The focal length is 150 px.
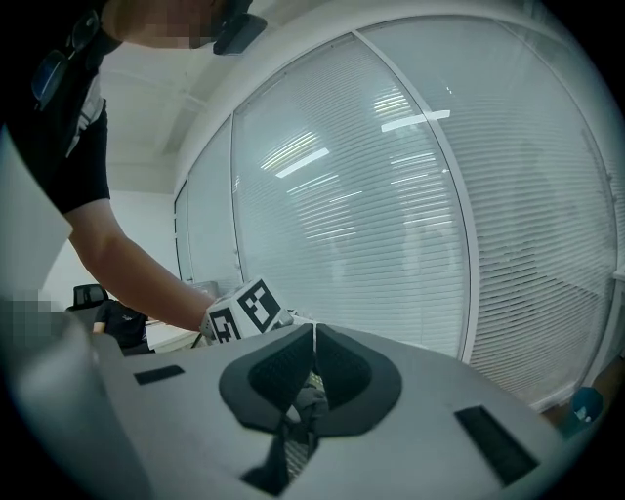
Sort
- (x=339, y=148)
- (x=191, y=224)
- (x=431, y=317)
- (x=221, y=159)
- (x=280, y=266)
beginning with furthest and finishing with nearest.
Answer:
(x=191, y=224)
(x=221, y=159)
(x=280, y=266)
(x=339, y=148)
(x=431, y=317)

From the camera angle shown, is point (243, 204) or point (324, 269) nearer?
point (324, 269)

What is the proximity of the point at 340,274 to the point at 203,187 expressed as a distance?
4.658ft

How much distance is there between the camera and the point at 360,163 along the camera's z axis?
19.38 inches

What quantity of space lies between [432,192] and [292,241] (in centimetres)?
57.3

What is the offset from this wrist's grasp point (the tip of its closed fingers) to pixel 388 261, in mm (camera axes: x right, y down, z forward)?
(265, -8, 371)

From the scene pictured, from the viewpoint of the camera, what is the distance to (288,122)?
63.1 cm

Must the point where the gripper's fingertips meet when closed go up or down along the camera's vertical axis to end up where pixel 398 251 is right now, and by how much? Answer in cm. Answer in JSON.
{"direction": "up", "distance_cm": 4.2}

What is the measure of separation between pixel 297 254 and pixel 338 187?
33.0cm

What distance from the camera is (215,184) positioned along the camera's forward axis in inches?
39.18

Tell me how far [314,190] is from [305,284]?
1.340 feet

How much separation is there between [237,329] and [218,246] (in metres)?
1.066

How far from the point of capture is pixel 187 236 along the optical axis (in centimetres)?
140.2

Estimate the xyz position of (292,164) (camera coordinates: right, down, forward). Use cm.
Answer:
(-9.9, -39.4, 63.6)

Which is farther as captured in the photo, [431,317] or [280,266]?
[280,266]

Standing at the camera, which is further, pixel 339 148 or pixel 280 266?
pixel 280 266

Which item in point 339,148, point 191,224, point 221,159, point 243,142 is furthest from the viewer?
point 191,224

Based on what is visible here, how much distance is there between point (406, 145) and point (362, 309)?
0.623 m

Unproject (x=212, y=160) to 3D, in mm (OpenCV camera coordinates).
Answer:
(-887, -770, 1035)

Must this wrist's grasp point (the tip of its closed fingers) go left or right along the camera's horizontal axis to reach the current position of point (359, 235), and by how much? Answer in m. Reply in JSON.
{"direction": "right", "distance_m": 0.175}

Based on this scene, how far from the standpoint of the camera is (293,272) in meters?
0.674

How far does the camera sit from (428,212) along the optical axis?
0.399 metres

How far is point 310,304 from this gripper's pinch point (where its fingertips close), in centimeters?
57.3

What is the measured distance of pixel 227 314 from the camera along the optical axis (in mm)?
149

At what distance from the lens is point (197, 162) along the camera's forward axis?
1.240m

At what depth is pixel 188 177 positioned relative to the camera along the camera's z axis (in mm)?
1392

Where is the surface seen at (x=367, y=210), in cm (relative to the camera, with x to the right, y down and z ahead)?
(19.2, -13.4, 49.8)
